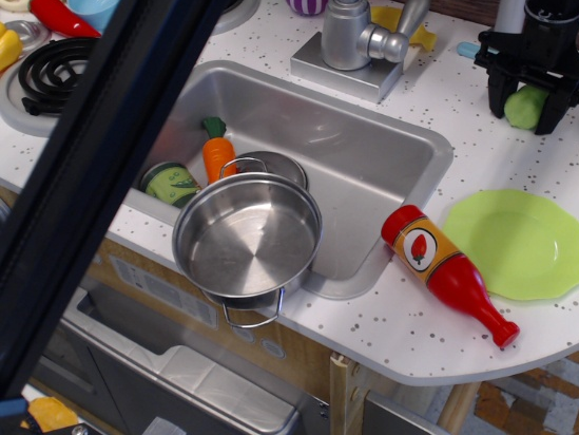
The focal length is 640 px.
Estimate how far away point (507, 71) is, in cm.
50.5
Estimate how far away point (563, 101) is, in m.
0.485
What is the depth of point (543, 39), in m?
0.465
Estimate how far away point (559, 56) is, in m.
0.478
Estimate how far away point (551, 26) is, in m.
0.455
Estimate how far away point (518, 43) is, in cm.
49.8
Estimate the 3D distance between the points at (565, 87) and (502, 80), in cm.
4.8
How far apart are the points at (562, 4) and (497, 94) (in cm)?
9.9
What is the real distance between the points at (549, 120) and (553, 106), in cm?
1.5
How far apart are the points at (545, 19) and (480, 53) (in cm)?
8.1
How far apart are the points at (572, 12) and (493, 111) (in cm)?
11.1
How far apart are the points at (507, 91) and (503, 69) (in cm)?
3.1
